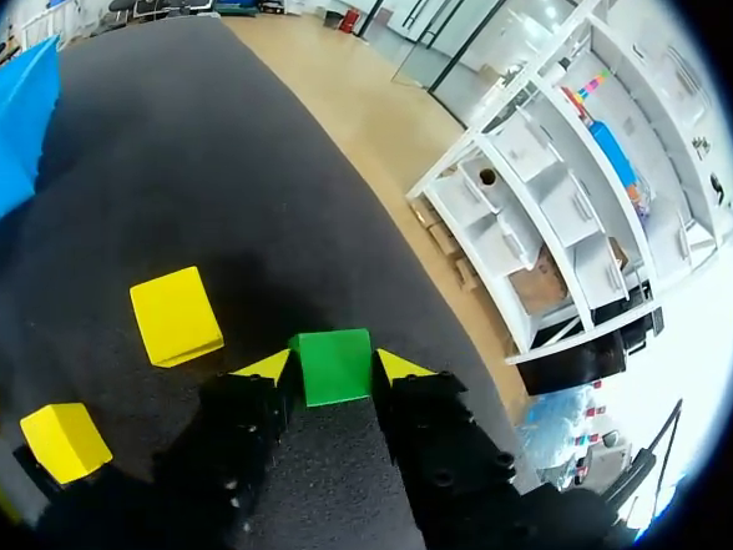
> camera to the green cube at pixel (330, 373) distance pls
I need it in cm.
9.7 centimeters
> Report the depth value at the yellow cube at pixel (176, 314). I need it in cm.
7.3 centimeters
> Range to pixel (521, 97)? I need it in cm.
86.0 centimeters
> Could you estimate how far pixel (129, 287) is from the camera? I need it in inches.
3.3 inches
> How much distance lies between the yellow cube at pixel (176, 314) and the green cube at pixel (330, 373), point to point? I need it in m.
0.062 meters
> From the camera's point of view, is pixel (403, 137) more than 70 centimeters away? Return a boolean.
true
